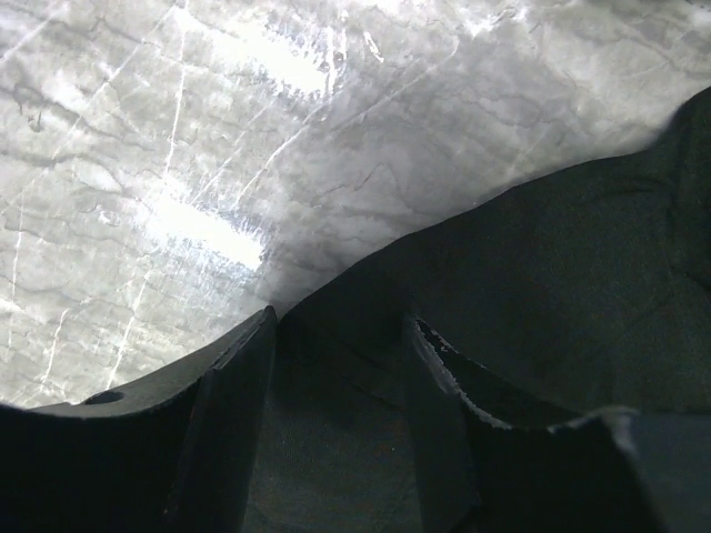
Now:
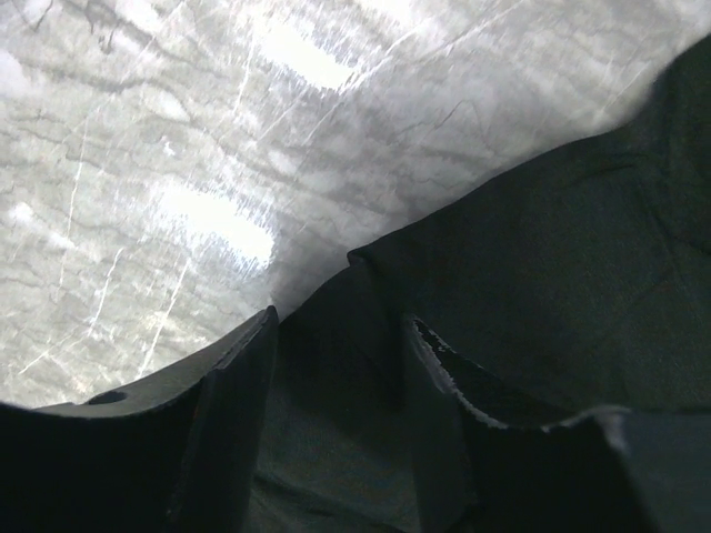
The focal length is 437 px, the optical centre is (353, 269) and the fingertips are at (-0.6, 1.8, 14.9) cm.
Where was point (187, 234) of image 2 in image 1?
[128, 295]
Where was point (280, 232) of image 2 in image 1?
[216, 290]
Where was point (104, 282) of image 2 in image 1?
[52, 342]
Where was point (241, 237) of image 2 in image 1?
[181, 295]
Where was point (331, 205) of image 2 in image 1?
[263, 264]
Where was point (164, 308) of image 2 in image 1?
[112, 363]
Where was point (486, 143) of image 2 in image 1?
[405, 202]
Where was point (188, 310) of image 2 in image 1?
[135, 364]
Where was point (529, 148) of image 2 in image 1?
[446, 205]
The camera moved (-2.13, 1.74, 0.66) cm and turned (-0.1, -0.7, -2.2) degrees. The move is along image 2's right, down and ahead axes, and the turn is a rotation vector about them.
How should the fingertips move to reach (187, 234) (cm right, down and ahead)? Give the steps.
In image 1: (128, 295)
Lens distortion: small
With the camera's turn undone = (128, 295) rotated by (0.1, 0.7, 2.2) degrees = (134, 286)
Disparity in x = 134 − 187 = -53 px
Pixels from centre = 134 − 353 = -219 px
Depth = (focal length × move right − pixels from centre × move ahead) ÷ disparity = (437 × (-2.13) − (-219) × 0.66) ÷ (-53) = (-930.81 − (-144.54)) ÷ (-53) = -786.27 ÷ (-53) = 14.8 cm
Right of the camera = (x − centre x) × depth ÷ focal length = (187 − 353) × 14.8 ÷ 437 = -5.6 cm
Down from the camera = (y − centre y) × depth ÷ focal length = (234 − 269) × 14.8 ÷ 437 = -1.2 cm
From the fingertips = (right, down, depth) − fingertips = (-5.6, -1.2, 14.8) − (-0.6, 1.8, 14.9) = (-5.0, -3.0, -0.1) cm
Between the fingers? no
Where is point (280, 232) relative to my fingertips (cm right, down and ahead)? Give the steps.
In image 1: (216, 290)
Lens distortion: small
With the camera's turn undone = (216, 290) rotated by (0.1, 0.7, 2.2) degrees = (221, 284)
Disparity in x = 221 − 280 = -59 px
Pixels from centre = 221 − 353 = -132 px
Depth = (focal length × move right − pixels from centre × move ahead) ÷ disparity = (437 × (-2.13) − (-132) × 0.66) ÷ (-59) = (-930.81 − (-87.12)) ÷ (-59) = -843.69 ÷ (-59) = 14.3 cm
Right of the camera = (x − centre x) × depth ÷ focal length = (280 − 353) × 14.3 ÷ 437 = -2.4 cm
Down from the camera = (y − centre y) × depth ÷ focal length = (232 − 269) × 14.3 ÷ 437 = -1.2 cm
From the fingertips = (right, down, depth) − fingertips = (-2.4, -1.2, 14.3) − (-0.6, 1.8, 14.9) = (-1.8, -3.0, -0.6) cm
Between the fingers? no
